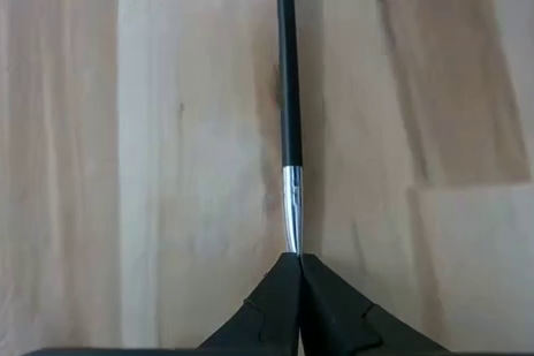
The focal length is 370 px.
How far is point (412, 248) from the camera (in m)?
0.106
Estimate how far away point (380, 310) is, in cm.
7.3
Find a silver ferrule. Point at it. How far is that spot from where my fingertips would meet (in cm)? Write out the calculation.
Where the fingertips would meet: pixel (304, 276), depth ≈ 11.0 cm
Silver ferrule: pixel (291, 172), depth ≈ 10.4 cm
Ahead = object depth - fingertip depth = 10.4 - 11.0 = -0.6 cm
Right of the fingertips ≈ -0.4 cm
Down from the fingertips ≈ -3.0 cm
Straight-line distance = sqrt(ahead^2 + right^2 + down^2) = sqrt((-0.6)^2 + (-0.4)^2 + (-3.0)^2) = 3.1 cm
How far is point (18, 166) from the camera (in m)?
0.105
